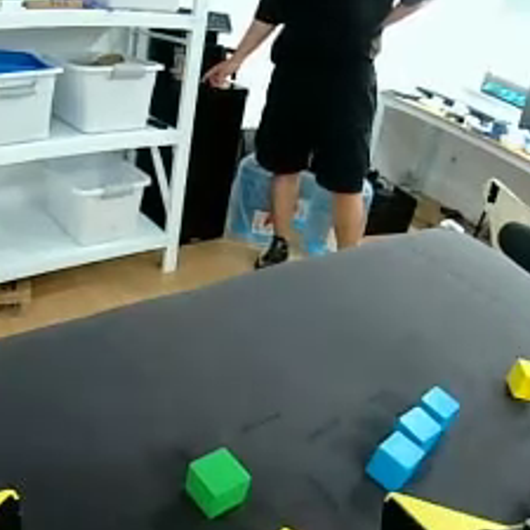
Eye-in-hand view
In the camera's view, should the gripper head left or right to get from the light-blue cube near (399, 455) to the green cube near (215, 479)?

left

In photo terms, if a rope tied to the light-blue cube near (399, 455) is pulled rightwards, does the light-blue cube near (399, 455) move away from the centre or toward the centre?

away from the centre

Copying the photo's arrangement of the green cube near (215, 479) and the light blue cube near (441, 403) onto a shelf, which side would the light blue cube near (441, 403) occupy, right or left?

right

